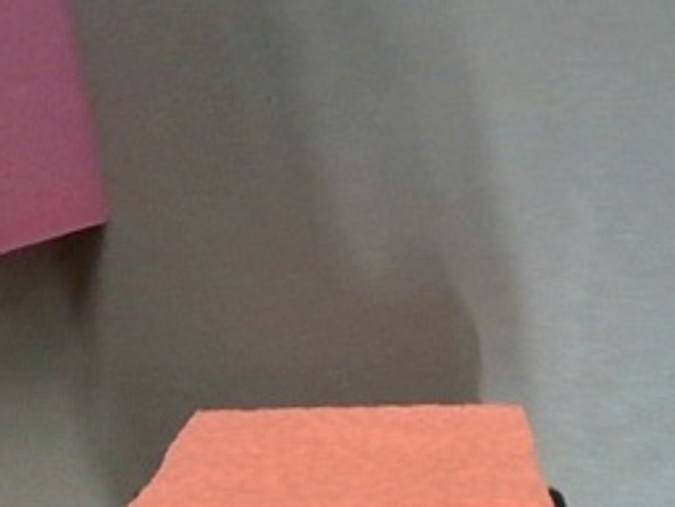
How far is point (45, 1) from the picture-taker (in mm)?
191

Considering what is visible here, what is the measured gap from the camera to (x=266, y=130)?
0.20 meters

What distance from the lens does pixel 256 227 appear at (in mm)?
205

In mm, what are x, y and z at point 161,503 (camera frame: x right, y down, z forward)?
(-21, 30, 130)

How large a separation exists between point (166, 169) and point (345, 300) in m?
0.04

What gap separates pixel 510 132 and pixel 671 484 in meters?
0.08

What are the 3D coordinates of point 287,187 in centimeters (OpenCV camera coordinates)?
(-1.0, -1.3, 20.4)

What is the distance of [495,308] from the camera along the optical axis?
203 millimetres

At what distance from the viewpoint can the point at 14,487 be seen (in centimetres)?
21.4

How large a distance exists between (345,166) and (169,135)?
0.04 meters

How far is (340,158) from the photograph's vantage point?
0.664ft

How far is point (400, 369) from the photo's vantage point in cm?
20.6

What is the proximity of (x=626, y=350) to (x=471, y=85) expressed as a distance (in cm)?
6.2

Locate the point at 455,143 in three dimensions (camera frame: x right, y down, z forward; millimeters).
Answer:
(24, -22, 200)

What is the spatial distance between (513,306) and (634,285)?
25 mm

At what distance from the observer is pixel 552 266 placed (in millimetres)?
202

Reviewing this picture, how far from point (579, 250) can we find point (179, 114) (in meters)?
0.08

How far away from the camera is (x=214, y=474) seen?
138mm
